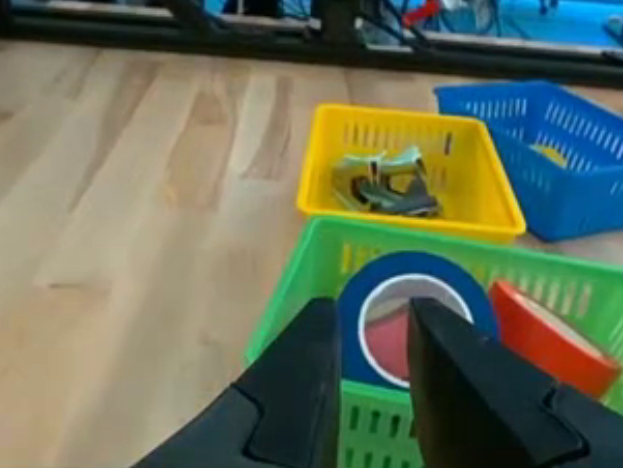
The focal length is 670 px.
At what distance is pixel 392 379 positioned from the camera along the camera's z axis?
23.3cm

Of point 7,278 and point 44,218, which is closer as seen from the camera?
point 7,278

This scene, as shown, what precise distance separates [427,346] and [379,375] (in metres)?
0.138

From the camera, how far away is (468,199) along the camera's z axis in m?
0.425

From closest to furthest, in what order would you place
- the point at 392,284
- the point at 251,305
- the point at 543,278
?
the point at 392,284 < the point at 543,278 < the point at 251,305

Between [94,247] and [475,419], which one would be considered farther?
[94,247]

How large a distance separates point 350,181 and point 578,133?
205 millimetres

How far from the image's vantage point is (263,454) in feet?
0.202

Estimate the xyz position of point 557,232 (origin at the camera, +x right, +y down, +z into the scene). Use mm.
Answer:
(159, -1, 432)

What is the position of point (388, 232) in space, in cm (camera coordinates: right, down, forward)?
(3.6, -0.1, 31.7)

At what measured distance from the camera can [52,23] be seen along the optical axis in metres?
0.705

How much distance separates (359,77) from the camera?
69.8cm

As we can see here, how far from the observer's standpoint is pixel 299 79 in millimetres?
674

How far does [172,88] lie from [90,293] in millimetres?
315

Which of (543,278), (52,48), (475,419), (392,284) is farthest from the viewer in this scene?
(52,48)

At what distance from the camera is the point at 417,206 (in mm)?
408

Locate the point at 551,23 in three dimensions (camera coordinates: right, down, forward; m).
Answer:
(1.440, -1.260, 3.978)

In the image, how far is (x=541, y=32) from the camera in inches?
149.40

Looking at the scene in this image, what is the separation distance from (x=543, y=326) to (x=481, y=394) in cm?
20.5

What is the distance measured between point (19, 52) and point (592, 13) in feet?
13.658

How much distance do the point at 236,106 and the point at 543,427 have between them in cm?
54.8

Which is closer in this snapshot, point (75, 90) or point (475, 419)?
point (475, 419)

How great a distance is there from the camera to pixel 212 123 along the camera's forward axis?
1.835ft
